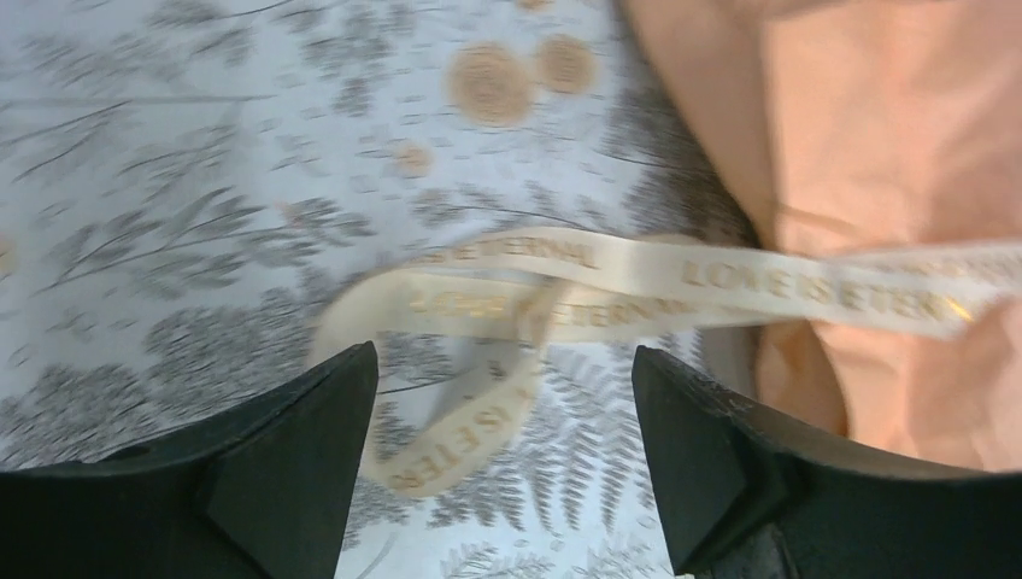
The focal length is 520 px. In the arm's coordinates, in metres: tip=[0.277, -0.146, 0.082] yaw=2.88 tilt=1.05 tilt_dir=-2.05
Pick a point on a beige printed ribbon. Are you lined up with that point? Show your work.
Beige printed ribbon: pixel (636, 288)
Spot straight below the gripper: (448, 362)
Gap right in the image ≈ 0.077 m
Gap up in the image ≈ 0.032 m
Image right, in the arm's axes = (cos(yaw), sin(yaw)) = (cos(2.88), sin(2.88)) = (-0.966, 0.259)
Image up, in the arm's axes = (-sin(yaw), cos(yaw)) = (-0.259, -0.966)
Move = gap right × image right + gap up × image up = 0.077 × (-0.966, 0.259) + 0.032 × (-0.259, -0.966) = (-0.083, -0.011) m
New position = tip + move = (0.277, -0.146) + (-0.083, -0.011) = (0.194, -0.157) m
Length of the move = √((-0.083)² + (-0.011)²) = 0.084 m
Lined up (within 0.02 m)? 0.084 ≥ 0.02, so no
